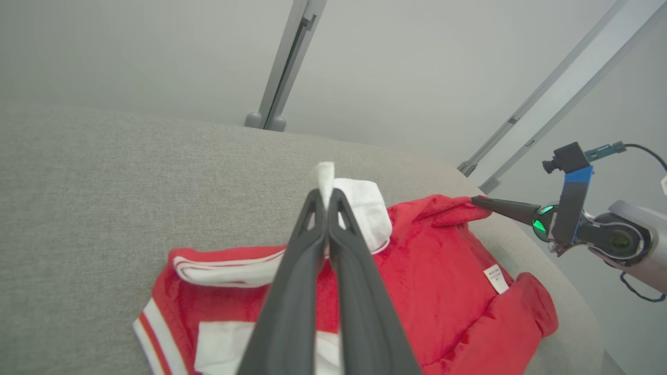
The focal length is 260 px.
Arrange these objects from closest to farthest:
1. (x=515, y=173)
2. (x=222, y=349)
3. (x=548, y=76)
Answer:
(x=222, y=349) < (x=548, y=76) < (x=515, y=173)

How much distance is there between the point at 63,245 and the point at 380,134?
83.3 centimetres

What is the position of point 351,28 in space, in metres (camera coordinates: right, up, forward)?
(0.045, 0.360, 0.593)

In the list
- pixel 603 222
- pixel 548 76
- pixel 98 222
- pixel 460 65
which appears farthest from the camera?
pixel 548 76

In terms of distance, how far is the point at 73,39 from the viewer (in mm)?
413

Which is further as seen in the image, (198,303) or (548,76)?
(548,76)

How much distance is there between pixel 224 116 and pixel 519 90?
1.08m

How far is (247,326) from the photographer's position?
0.536 feet

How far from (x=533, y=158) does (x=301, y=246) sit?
1324 millimetres

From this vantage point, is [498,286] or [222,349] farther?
[498,286]

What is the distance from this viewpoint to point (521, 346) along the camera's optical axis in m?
0.25

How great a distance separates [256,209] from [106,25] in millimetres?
466

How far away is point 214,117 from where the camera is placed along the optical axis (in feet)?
2.04

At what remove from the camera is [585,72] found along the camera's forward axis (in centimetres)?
87.9

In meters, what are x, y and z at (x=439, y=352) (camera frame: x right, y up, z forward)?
(0.092, -0.148, 0.217)

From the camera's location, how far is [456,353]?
21.3cm

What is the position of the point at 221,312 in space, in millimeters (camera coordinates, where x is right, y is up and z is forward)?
(-73, -86, 165)

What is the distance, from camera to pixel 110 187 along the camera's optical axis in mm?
207

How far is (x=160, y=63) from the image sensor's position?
49.4 centimetres

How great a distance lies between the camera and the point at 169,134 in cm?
29.4

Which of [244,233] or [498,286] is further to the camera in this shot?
[498,286]

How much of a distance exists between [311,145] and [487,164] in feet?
3.58

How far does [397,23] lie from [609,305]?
1217mm
